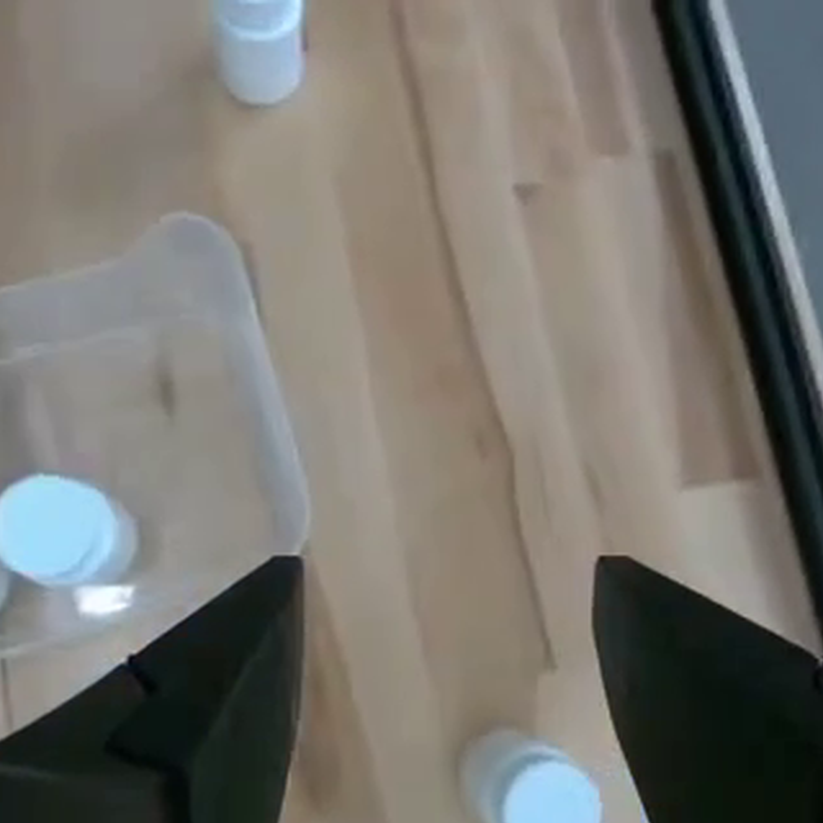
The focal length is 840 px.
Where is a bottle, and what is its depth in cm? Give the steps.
Location: (266, 73)
Edge pixels: (217, 52), (302, 52)
Apparent size = 302 − 217 = 85 px
Actual size ≈ 3.9 cm
Depth = focal length × actual size / apparent size = 840 × 3.9 / 85 = 38.5 cm
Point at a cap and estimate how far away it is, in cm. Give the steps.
Location: (60, 528)
Edge pixels: (63, 477), (63, 585)
Apparent size = 585 − 477 = 108 px
Actual size ≈ 3.8 cm
Depth = focal length × actual size / apparent size = 840 × 3.8 / 108 = 29.6 cm
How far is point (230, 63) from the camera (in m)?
0.388
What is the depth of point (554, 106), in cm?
43.4
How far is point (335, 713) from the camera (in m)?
0.364
